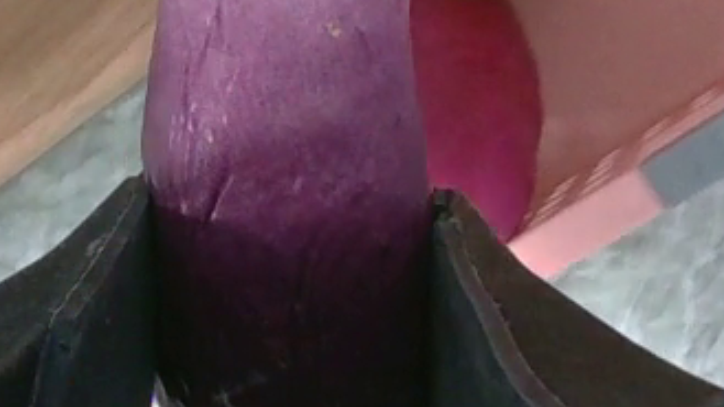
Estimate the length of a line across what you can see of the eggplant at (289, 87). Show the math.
Physical span ≈ 3.5 cm
Endpoints: (145, 97), (415, 80)
Apparent span = √((415 - 145)² + (97 - 80)²) = 271 px
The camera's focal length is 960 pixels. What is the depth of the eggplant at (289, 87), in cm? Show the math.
Depth = focal length · physical span / apparent span = 960 · 3.5 / 271 = 12.4 cm
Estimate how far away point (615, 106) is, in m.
0.281
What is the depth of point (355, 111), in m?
0.118
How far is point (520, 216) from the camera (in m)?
0.219
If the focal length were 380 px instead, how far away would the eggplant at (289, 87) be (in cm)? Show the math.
Depth = focal length · physical span / apparent span = 380 · 3.5 / 271 = 4.9 cm
